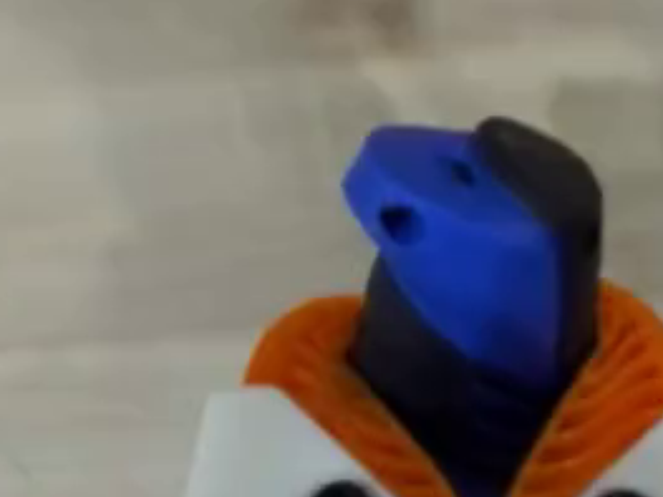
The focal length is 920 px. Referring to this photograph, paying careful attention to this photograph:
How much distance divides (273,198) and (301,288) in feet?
0.12

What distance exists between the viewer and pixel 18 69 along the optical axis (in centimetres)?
35.4

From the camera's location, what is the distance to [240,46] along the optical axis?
13.41 inches

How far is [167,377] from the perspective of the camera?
1.175 feet

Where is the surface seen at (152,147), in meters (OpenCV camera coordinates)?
(-0.064, -0.037, 0.350)

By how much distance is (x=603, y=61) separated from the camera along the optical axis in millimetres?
321

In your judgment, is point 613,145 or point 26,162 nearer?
point 613,145

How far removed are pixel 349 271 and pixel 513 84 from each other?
0.09m

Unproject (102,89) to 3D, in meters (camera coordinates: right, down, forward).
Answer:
(-0.081, -0.057, 0.350)

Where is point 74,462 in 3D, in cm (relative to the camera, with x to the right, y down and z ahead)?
(-9.7, 8.2, 36.7)

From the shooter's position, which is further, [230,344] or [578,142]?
[230,344]

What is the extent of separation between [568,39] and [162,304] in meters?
0.18

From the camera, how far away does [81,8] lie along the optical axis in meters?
0.35

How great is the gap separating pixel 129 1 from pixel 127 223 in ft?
0.26

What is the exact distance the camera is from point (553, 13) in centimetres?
32.2

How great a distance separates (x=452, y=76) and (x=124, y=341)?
0.16m

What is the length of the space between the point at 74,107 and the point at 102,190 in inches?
1.23

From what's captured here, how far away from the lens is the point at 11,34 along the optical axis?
35.3cm

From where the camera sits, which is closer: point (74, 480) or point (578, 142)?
point (578, 142)

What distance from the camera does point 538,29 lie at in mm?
323

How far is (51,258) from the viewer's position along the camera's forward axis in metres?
0.36
